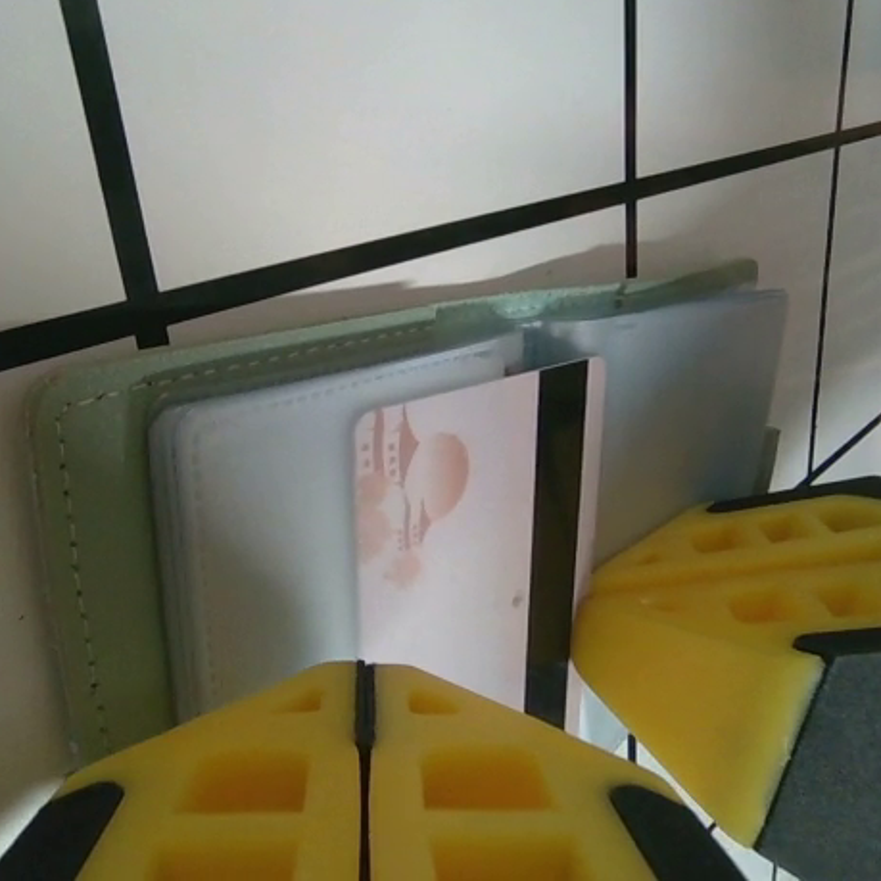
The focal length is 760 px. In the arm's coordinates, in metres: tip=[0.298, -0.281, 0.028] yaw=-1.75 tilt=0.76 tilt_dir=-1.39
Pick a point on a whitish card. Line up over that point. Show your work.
Whitish card: pixel (455, 538)
Spot straight below the gripper: (320, 671)
Offset right in the picture ≈ 0.025 m
Offset up in the picture ≈ 0.014 m
Picture right, in the arm's axes = (cos(yaw), sin(yaw)) = (cos(-1.75), sin(-1.75)) = (-0.178, -0.984)
Picture up, in the arm's axes = (-sin(yaw), cos(yaw)) = (0.984, -0.178)
Move = offset right * picture right + offset up * picture up = 0.025 * (-0.178, -0.984) + 0.014 * (0.984, -0.178) = (0.009, -0.027) m
New position = tip + move = (0.298, -0.281) + (0.009, -0.027) = (0.307, -0.308) m
Distance to move = sqrt(0.009^2 + (-0.027)^2) = 0.028 m
Lined up to begin with (within 0.02 m)? 0.028 >= 0.02, so no
